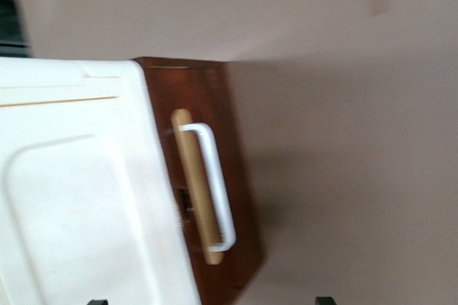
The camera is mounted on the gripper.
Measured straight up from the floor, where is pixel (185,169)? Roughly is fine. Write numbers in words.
Sixteen centimetres.
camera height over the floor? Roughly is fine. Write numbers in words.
Fifty-one centimetres.
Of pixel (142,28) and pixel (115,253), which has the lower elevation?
Pixel (142,28).
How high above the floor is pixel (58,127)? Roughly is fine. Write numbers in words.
Thirty-one centimetres.
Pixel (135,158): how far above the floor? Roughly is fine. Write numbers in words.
Twenty-four centimetres.
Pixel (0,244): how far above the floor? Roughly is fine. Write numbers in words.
Thirty-eight centimetres.
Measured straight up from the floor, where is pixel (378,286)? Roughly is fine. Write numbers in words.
Zero centimetres.
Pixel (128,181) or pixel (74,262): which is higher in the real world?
Pixel (74,262).
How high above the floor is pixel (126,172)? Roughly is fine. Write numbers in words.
Twenty-five centimetres.
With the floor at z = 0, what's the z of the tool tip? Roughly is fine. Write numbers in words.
Thirty-nine centimetres.
